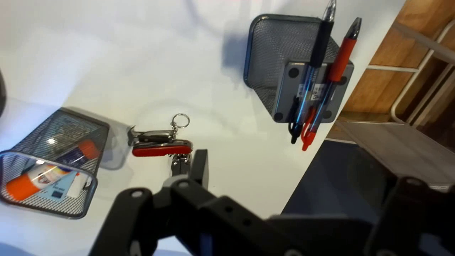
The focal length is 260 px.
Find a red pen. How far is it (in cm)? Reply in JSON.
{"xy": [342, 59], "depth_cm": 22.6}
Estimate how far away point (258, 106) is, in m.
0.393
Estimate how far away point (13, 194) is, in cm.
30.8
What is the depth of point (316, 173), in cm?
112.4
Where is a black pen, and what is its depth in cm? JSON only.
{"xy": [322, 36], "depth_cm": 22.2}
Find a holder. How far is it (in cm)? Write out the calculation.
Location: (68, 127)
Endpoints: (38, 210), (63, 108)
Size in pixels = sqrt((63 - 38)^2 + (210 - 108)^2) = 105 px
True size: about 13.5 cm
Depth = focal length * true size / size in pixels = 260 * 13.5 / 105 = 33.4 cm
